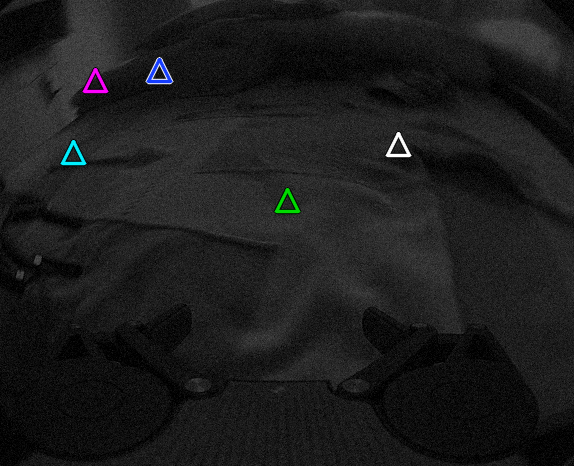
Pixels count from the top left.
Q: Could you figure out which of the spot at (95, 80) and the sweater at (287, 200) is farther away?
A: spot at (95, 80)
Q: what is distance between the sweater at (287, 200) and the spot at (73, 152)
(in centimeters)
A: 64.9
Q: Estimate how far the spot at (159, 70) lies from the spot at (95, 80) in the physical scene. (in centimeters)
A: 45.9
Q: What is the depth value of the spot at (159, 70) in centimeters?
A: 83.6
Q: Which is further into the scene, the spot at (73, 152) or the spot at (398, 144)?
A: spot at (73, 152)
